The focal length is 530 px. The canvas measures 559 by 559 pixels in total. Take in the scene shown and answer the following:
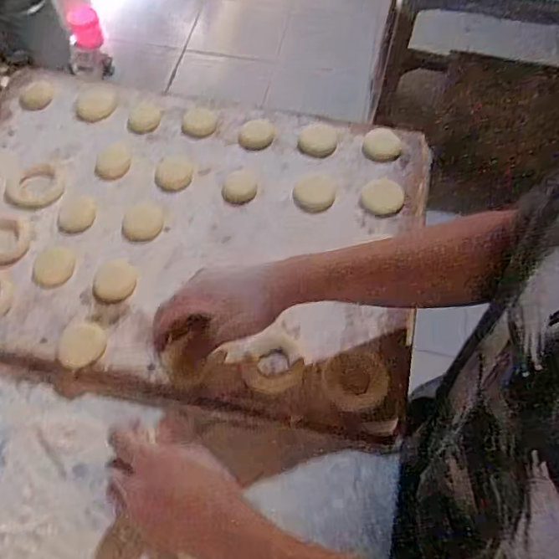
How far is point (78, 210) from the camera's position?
65.4 cm

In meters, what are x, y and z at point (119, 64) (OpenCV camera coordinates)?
(-0.682, -0.917, 2.245)

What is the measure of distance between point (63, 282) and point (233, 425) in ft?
0.838

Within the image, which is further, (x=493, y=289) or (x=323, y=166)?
(x=323, y=166)

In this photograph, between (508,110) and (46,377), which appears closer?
(46,377)

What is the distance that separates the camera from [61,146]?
719mm

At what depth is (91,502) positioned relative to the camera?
0.511 metres

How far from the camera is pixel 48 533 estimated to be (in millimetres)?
495

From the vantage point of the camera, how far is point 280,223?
0.645 m

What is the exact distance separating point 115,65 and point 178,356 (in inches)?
82.30

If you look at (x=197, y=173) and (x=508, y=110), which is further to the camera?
(x=508, y=110)

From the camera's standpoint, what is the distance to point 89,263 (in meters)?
0.618

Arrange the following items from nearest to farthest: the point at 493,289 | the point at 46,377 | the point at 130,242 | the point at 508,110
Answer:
the point at 493,289, the point at 46,377, the point at 130,242, the point at 508,110

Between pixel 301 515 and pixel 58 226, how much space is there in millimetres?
435

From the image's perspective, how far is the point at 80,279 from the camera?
0.606 meters

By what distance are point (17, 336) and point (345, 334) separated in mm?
363

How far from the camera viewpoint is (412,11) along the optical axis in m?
1.405

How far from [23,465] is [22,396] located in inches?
2.84

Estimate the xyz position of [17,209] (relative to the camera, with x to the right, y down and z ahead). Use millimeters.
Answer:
(-323, -86, 650)

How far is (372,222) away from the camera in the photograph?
2.160ft

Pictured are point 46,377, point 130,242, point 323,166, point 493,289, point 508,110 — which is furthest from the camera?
point 508,110

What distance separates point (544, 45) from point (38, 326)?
5.080 feet

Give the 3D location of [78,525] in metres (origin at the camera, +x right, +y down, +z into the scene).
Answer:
(-0.191, 0.233, 0.500)
